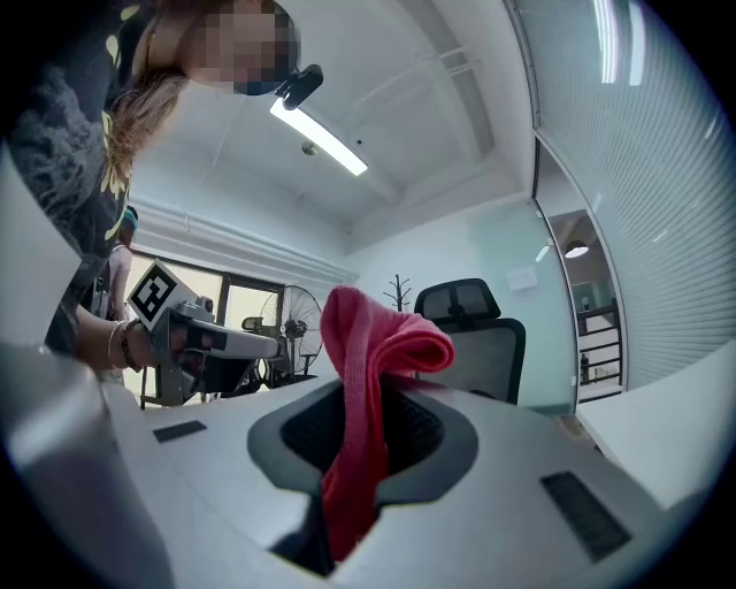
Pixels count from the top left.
- Which object lies further away from the lens, the surface at [458, 326] or the surface at [432, 247]?
[A] the surface at [432, 247]
[B] the surface at [458, 326]
- [A] the surface at [432, 247]
- For this image, is the camera closer to the surface at [259, 186] or not, when compared with the surface at [320, 280]?
[A] Yes
[B] No
- [A] Yes
- Depth order question: does the surface at [413, 298] come after the surface at [459, 364] going away from the camera?
[A] No
[B] Yes
- [B] Yes
- distance from camera to the surface at [329, 208]?
[A] 10.1 feet
[B] 17.3 feet
- [A] 10.1 feet
- Distance between the surface at [320, 280] and the surface at [459, 364] please
[A] 4.5 feet
[B] 2.2 feet
[C] 9.1 feet
- [C] 9.1 feet
